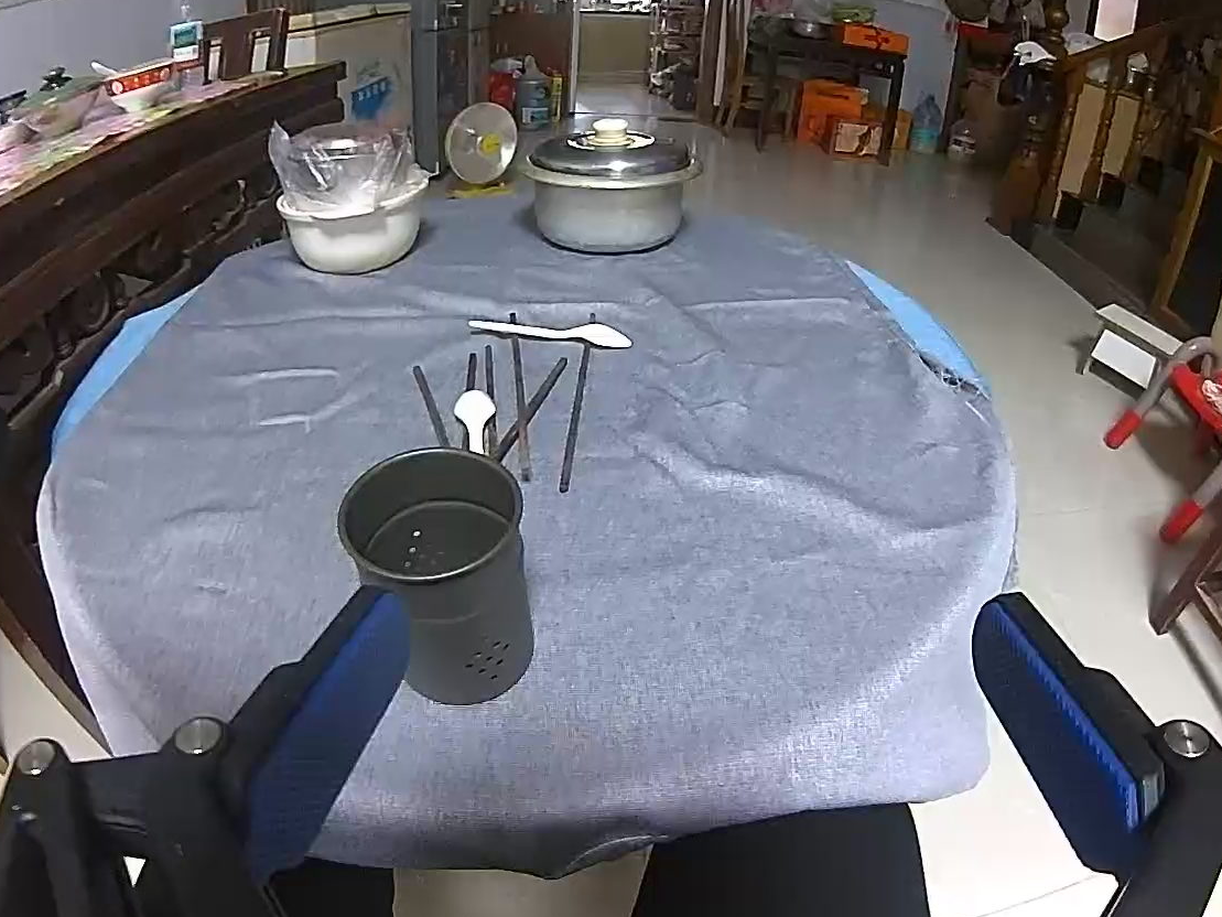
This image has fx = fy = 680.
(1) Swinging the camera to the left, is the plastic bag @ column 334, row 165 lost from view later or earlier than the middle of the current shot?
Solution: later
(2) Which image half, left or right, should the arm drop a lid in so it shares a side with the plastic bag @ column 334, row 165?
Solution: left
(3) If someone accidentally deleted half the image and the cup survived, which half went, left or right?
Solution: right
